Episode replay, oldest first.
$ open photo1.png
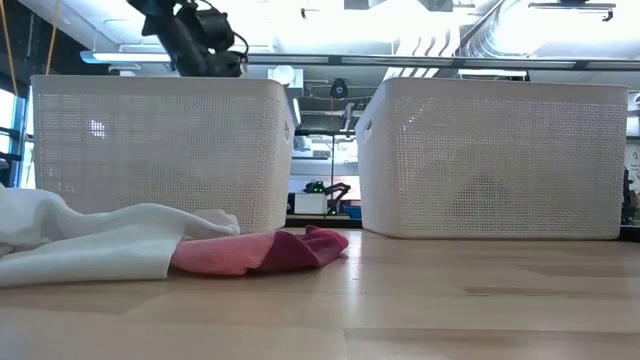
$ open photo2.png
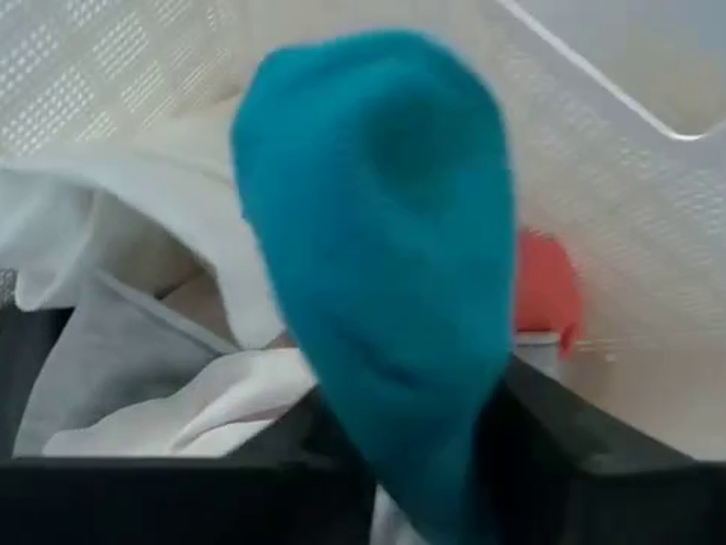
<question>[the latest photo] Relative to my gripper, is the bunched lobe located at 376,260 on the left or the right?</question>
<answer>left</answer>
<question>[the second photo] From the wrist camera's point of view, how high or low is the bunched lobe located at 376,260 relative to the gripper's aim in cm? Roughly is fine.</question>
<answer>up 3</answer>
